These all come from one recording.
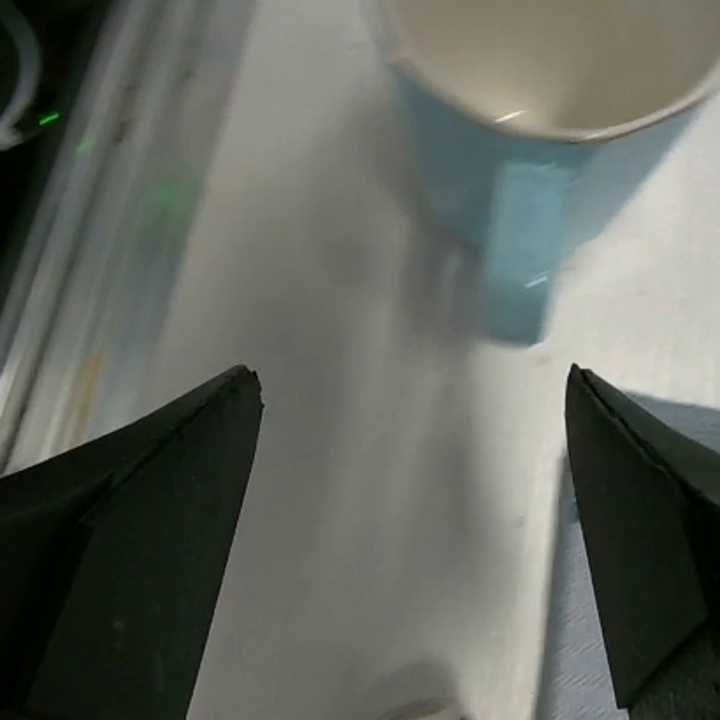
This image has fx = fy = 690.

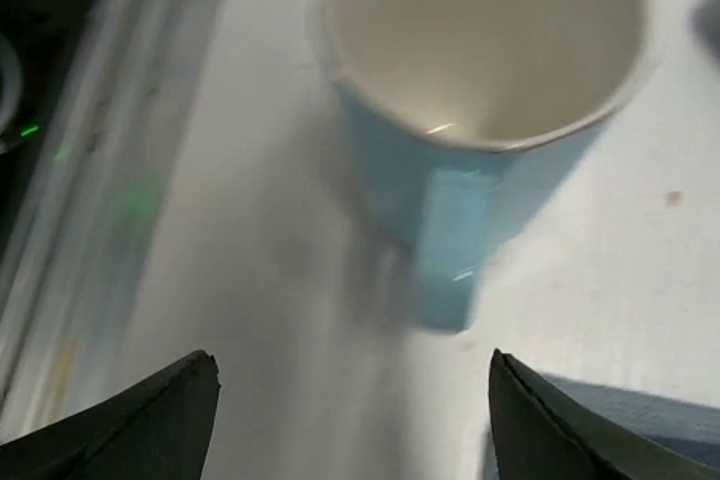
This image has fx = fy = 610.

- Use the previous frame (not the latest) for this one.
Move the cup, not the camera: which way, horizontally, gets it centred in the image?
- left
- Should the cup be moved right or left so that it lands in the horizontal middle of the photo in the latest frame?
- left
